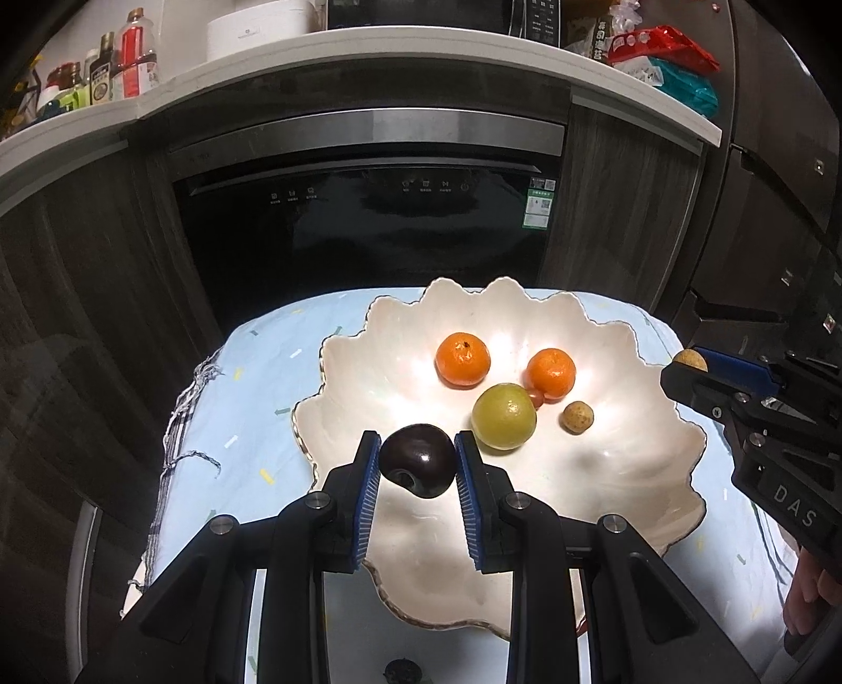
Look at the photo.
Q1. If the small brown fruit located at column 577, row 417 stays put and the dark plum is nudged so they separate, which way is the dark plum nudged, left or right, as the camera sees it?
A1. left

Q2. Imagine looking back at the camera from the far side of the scene. Would the small brown fruit located at column 577, row 417 be on your right or left compared to the dark plum?
A2. left

